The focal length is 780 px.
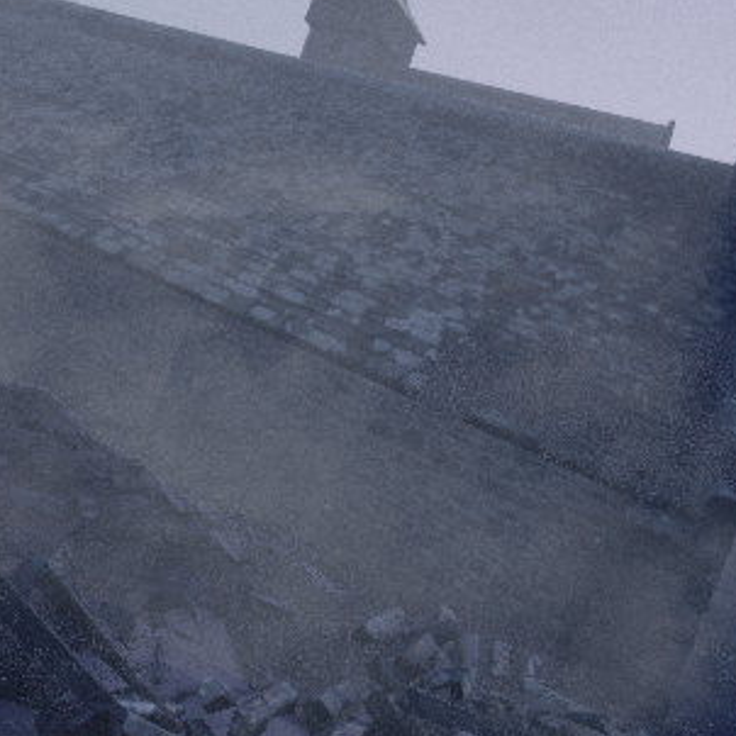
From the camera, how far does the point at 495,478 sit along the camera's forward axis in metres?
11.7

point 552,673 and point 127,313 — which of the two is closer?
point 552,673

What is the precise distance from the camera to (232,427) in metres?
13.4

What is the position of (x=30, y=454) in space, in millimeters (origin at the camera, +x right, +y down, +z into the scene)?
(-4248, 1019, 9928)

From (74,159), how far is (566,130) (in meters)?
11.3

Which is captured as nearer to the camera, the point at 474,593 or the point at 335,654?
the point at 335,654

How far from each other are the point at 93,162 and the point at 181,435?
7.00 metres

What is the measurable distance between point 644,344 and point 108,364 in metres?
9.41

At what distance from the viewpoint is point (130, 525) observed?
9.13 m

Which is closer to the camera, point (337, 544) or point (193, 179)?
point (337, 544)

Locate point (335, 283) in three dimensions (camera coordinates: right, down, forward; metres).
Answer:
(-0.59, -1.56, 13.75)

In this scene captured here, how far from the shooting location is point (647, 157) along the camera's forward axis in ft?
54.7

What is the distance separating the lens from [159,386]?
46.0 feet

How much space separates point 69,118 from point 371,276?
963cm

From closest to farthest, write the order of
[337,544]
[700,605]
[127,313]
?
[700,605] → [337,544] → [127,313]

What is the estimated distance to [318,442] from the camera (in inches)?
504

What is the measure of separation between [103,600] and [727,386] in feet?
28.7

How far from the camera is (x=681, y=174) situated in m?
16.2

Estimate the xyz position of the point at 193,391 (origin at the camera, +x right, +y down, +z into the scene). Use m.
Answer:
(-3.06, 0.32, 13.74)

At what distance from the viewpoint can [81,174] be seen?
16.3 meters

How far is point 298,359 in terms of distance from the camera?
42.6 feet

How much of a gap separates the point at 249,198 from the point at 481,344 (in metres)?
6.02

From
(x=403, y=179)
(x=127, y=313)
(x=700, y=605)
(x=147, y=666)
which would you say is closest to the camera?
(x=147, y=666)
